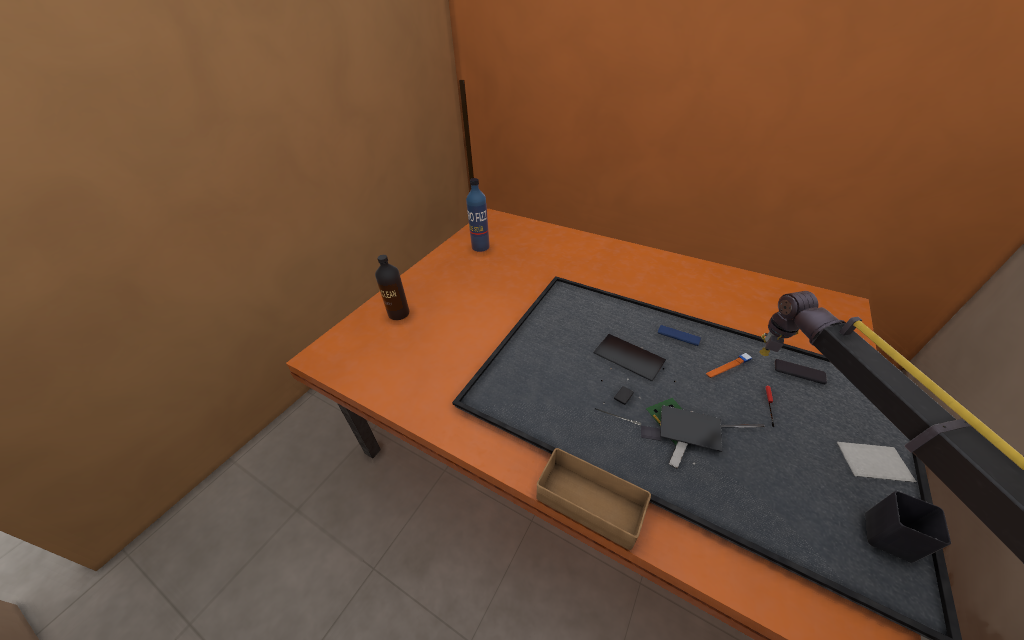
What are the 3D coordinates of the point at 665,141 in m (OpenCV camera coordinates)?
(0.889, -1.033, 2.258)

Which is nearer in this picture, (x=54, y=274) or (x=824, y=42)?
(x=54, y=274)

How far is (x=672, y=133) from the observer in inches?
87.23

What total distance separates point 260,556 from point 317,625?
422 millimetres

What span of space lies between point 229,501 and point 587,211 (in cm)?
267.7

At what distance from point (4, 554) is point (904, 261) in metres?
4.542

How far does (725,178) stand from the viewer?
2.217 metres

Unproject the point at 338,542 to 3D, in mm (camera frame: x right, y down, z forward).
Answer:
(-777, 996, 1746)

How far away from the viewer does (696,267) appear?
194.7cm

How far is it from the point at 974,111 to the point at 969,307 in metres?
0.962

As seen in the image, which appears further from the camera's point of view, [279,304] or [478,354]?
[279,304]

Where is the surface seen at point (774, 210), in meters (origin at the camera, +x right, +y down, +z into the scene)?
(1.474, -0.615, 2.190)

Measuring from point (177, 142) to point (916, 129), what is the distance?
3.072 m

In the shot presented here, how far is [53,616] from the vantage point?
61.91 inches

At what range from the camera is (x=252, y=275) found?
1.875 meters

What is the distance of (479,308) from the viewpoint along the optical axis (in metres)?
1.761

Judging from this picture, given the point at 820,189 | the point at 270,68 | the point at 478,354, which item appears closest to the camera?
the point at 478,354

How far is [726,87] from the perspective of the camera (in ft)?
6.471

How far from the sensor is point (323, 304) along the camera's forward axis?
229.0 centimetres

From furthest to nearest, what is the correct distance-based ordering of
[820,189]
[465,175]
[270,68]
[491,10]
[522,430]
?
[465,175] > [491,10] > [820,189] > [270,68] > [522,430]

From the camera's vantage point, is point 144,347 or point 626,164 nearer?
point 144,347

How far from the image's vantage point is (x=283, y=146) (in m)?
1.813

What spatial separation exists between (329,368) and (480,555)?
1025 mm
